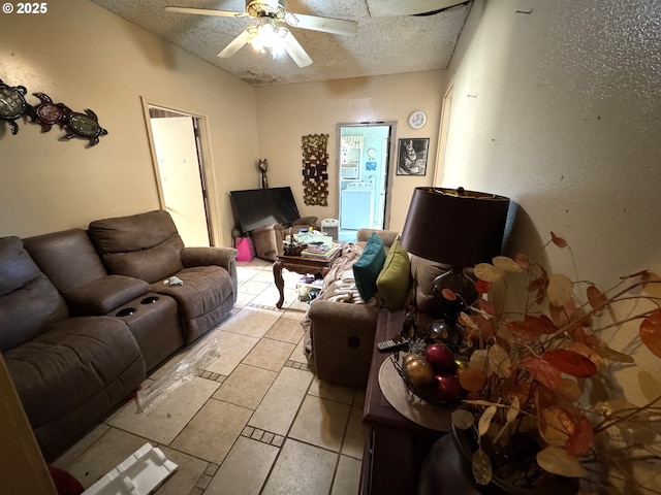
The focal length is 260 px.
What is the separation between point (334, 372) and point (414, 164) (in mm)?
3180

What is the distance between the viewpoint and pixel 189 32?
8.06 ft

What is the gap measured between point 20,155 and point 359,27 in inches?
110

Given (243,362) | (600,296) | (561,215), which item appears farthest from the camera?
(243,362)

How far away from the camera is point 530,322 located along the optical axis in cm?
45

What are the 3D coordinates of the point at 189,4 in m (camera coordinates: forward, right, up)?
(2.02, -1.10, 1.91)

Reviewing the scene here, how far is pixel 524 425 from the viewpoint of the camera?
18.9 inches

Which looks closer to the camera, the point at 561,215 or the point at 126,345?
the point at 561,215

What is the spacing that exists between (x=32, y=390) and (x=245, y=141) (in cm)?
370

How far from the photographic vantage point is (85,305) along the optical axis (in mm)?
1639

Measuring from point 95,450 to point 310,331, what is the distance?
1222 mm

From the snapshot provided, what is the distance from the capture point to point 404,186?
3887mm

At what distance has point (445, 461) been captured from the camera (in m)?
0.61

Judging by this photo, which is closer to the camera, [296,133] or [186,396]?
[186,396]

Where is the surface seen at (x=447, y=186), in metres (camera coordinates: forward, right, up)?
(2.65, 1.20, 0.63)

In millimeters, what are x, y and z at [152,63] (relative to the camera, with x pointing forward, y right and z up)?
(2510, -1732, 1792)

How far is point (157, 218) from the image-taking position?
245cm

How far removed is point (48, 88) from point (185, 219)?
189cm

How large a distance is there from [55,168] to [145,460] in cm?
205

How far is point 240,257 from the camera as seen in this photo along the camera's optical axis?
3852 millimetres

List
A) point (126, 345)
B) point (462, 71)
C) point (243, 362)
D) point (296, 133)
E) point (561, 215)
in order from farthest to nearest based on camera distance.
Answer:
point (296, 133) → point (462, 71) → point (243, 362) → point (126, 345) → point (561, 215)

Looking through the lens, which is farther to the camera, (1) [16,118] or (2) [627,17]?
(1) [16,118]

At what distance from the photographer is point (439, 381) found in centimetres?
83
